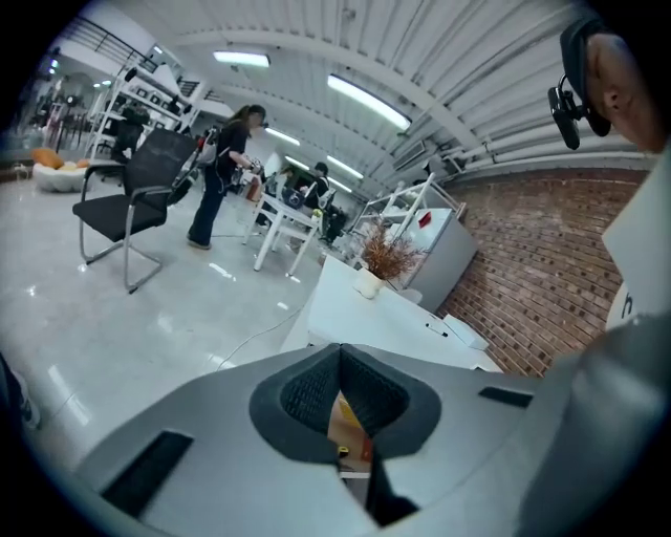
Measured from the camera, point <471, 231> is 150.5 cm away.
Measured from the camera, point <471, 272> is 132.6 cm away.
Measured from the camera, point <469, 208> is 164.4 cm away.
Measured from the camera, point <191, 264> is 112.0 cm away.
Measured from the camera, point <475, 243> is 126.4 cm away.
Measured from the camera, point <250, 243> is 225.4 cm away.
